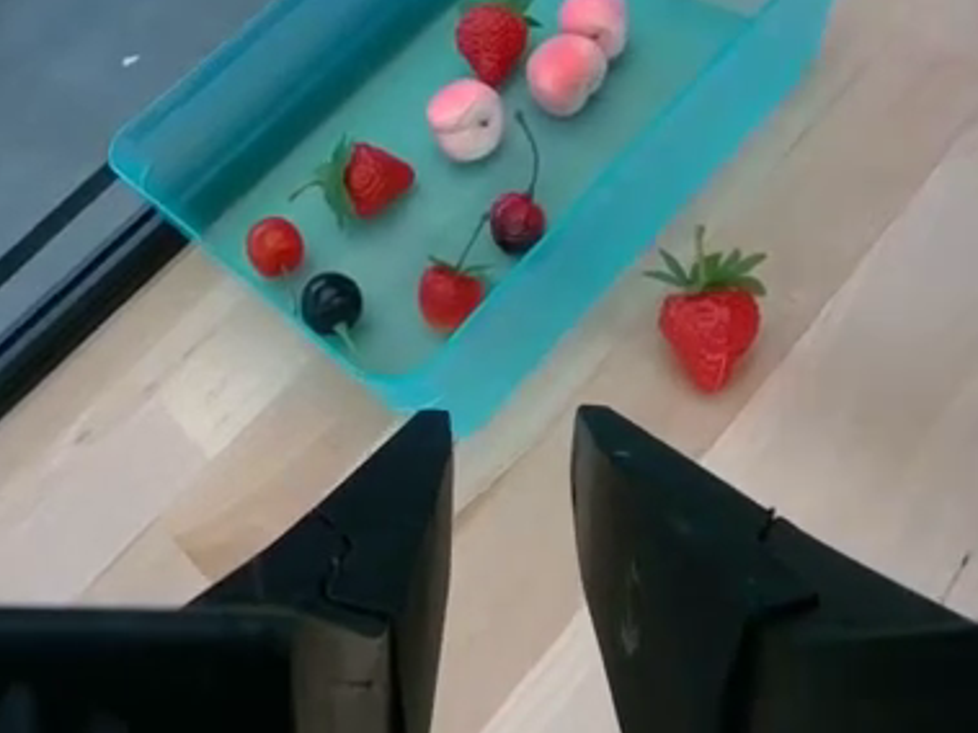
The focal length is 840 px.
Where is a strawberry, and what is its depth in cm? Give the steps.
Pixel: (708, 313)
Endpoints: (670, 350), (736, 252)
Apparent size = sqrt((736 - 670)^2 + (350 - 252)^2) = 118 px
Physical size: about 4.0 cm
Distance from the camera = focal length * physical size / apparent size = 840 * 4.0 / 118 = 28.5 cm
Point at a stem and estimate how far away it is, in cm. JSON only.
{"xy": [519, 112], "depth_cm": 37.7}
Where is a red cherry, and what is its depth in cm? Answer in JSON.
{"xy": [272, 236], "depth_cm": 35.0}
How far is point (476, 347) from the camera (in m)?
0.267
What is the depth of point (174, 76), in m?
1.908
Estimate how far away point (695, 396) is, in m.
0.285
